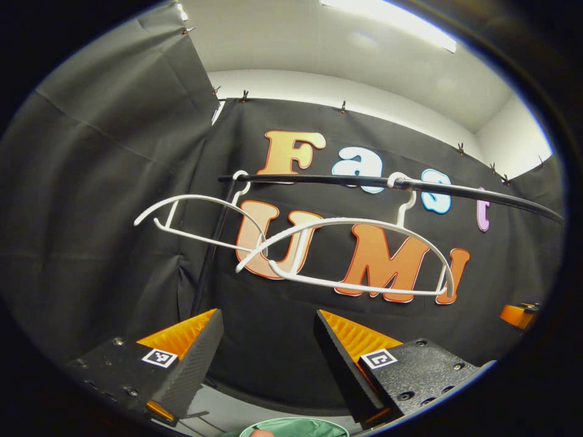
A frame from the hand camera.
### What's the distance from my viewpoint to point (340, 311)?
~64.4 cm

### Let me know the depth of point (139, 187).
~50.3 cm

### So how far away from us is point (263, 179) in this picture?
~41.7 cm

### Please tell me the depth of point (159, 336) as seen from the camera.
~7.8 cm

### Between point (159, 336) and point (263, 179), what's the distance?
~38.5 cm

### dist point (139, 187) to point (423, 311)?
~122.4 cm

